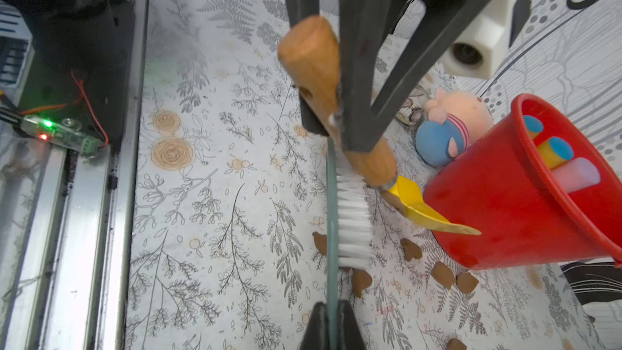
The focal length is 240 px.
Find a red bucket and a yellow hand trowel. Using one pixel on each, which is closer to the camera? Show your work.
Red bucket: at (495, 191), depth ≈ 29.0 cm
Yellow hand trowel: at (309, 51), depth ≈ 7.9 cm
Comparison: 7.9 < 29.0
Closer to the camera: yellow hand trowel
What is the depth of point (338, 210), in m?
0.113
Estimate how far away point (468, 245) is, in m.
0.340
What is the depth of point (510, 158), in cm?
27.4
